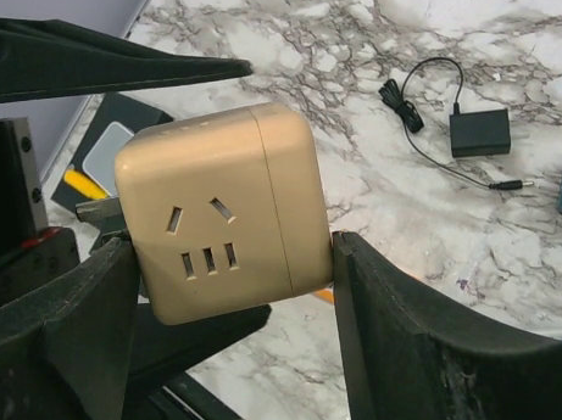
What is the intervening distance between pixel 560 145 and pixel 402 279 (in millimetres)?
386

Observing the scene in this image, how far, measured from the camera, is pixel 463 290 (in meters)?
0.418

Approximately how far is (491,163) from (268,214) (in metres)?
0.359

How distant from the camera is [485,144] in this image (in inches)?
16.31

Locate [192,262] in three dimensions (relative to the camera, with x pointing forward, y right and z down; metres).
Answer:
(0.136, -0.025, 0.015)

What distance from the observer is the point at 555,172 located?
0.413 meters

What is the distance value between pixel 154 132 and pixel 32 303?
0.069m

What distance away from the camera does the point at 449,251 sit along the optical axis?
1.410 ft

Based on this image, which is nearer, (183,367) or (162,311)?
(162,311)

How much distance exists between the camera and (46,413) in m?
0.083

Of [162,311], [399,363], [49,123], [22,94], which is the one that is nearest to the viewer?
[399,363]

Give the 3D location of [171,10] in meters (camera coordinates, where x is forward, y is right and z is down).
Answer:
(0.624, -0.148, -0.269)

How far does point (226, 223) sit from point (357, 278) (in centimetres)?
3.9

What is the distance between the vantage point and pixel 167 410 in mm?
493

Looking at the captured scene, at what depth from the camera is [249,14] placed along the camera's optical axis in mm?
573

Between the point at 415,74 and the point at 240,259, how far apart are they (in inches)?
15.78

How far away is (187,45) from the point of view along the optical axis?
59.8 centimetres

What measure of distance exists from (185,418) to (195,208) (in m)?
0.417

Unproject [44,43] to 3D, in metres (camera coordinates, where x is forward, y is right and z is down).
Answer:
(0.120, -0.062, -0.044)

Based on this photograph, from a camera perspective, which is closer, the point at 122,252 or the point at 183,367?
the point at 122,252

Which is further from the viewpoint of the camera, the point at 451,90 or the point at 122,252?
the point at 451,90

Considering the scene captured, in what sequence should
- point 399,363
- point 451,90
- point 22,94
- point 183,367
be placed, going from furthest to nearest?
1. point 451,90
2. point 183,367
3. point 22,94
4. point 399,363

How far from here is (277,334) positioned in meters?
0.470
